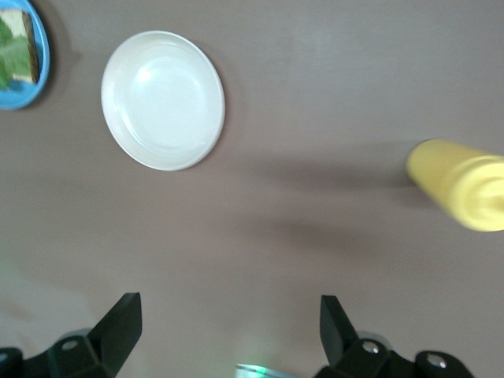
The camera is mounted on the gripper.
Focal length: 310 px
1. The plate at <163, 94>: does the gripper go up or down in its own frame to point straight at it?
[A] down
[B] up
[B]
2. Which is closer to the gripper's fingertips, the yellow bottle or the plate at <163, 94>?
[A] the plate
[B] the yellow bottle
[B]
